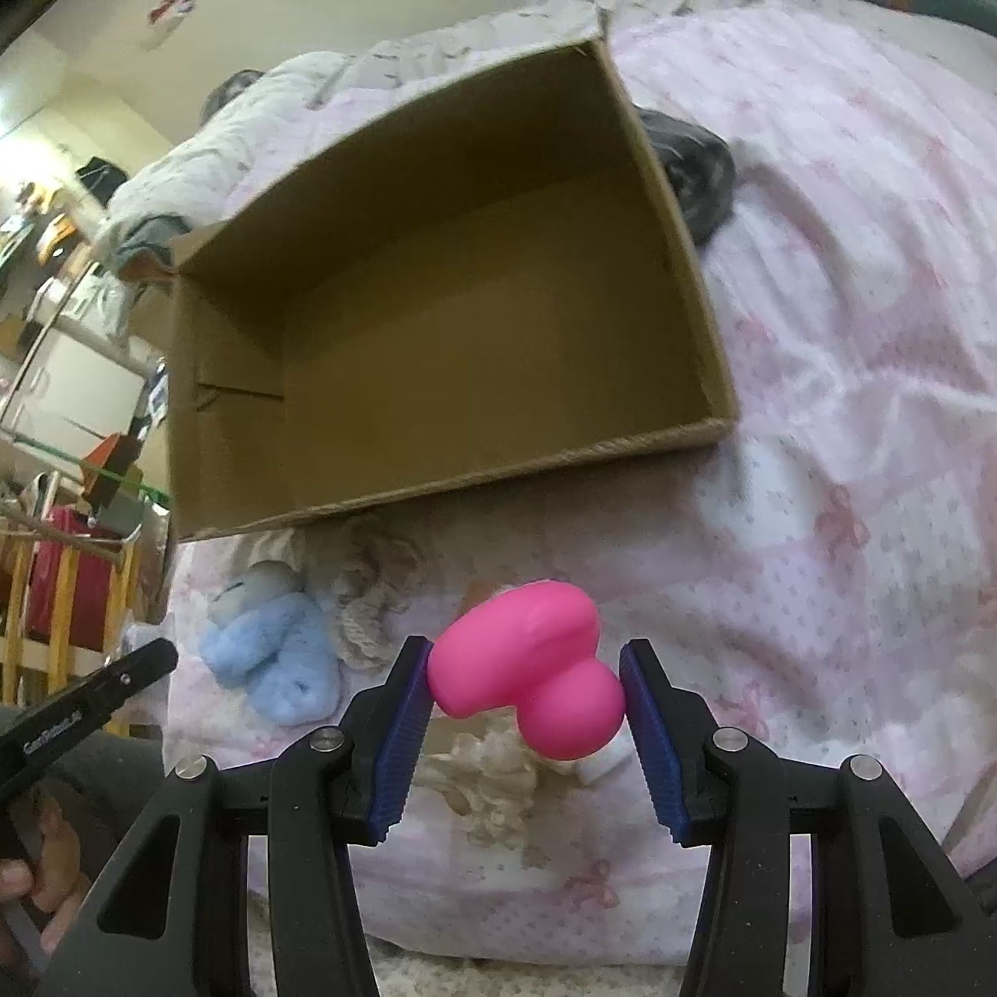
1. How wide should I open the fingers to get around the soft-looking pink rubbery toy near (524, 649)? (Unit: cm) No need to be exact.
My estimate is 4 cm.
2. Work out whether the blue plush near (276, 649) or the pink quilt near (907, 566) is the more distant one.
The more distant is the blue plush.
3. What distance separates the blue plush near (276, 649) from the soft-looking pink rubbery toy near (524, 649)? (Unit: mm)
roughly 196 mm
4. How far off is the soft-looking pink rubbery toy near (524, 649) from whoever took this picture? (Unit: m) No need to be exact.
It's 0.10 m away.
